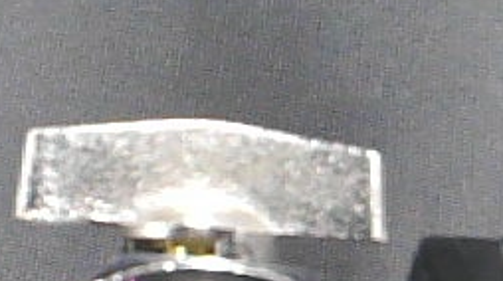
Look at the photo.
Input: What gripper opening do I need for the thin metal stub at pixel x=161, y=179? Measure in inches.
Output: 0.6
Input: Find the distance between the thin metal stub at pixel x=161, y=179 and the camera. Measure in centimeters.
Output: 13.0
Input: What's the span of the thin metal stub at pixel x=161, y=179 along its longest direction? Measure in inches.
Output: 2.0
